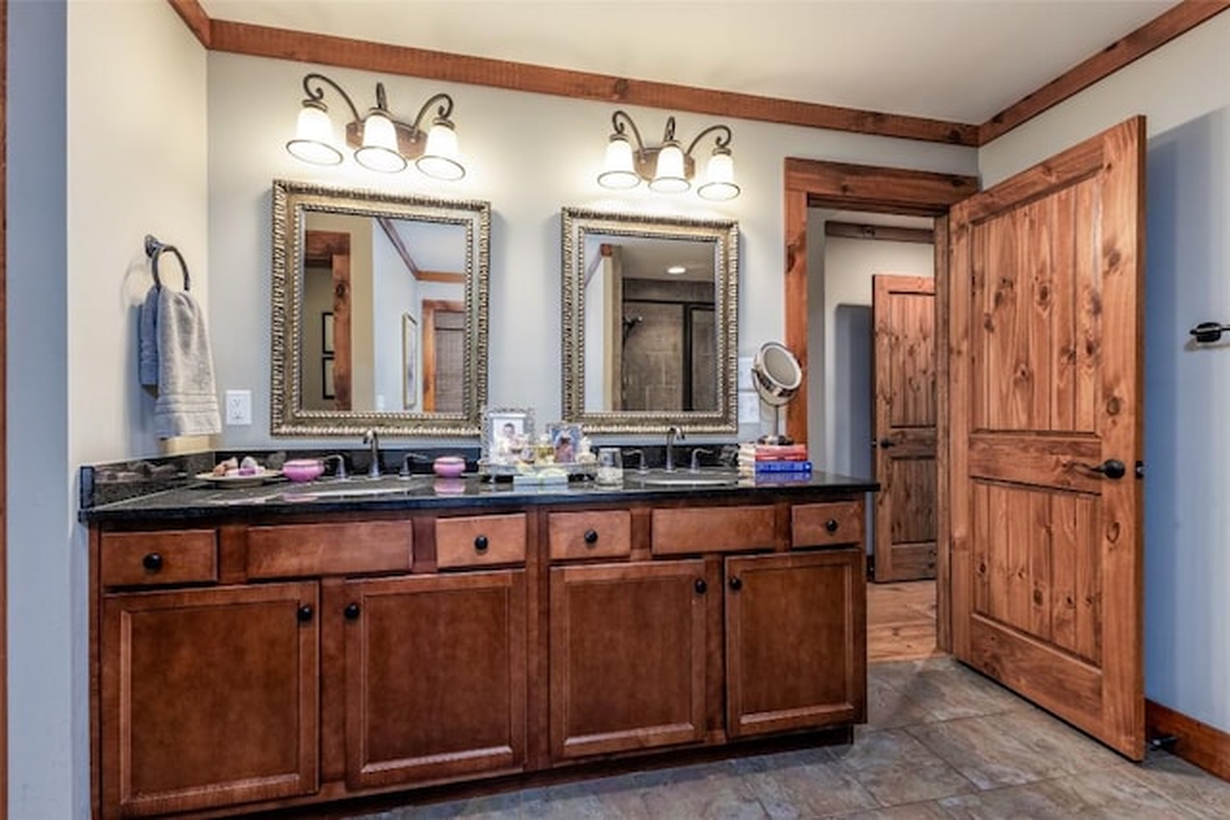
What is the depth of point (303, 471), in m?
1.990
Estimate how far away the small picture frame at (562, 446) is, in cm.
214.1
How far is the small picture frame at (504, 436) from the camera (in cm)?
217.6
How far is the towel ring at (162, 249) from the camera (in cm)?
171.6
